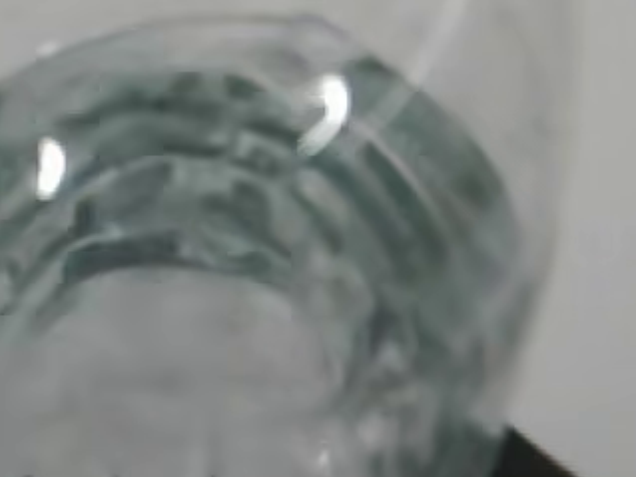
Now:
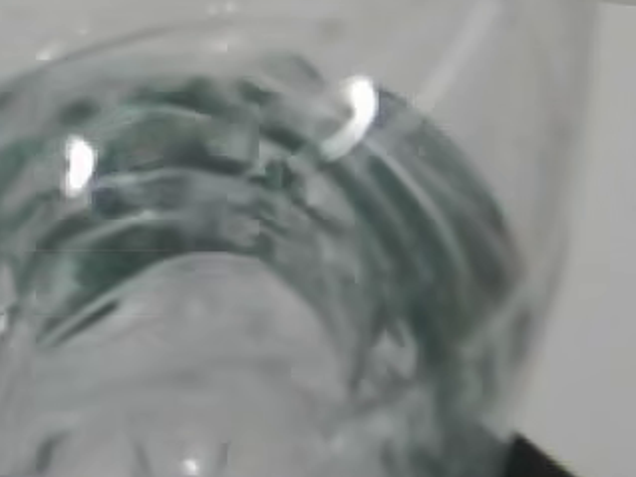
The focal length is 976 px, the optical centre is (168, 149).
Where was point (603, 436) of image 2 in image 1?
out of view
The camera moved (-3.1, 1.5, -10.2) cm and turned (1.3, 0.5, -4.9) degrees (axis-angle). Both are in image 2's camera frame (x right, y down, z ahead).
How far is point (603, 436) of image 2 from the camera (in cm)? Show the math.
In image 1: out of view, so can't triangulate
Depth ~ 26.6 cm
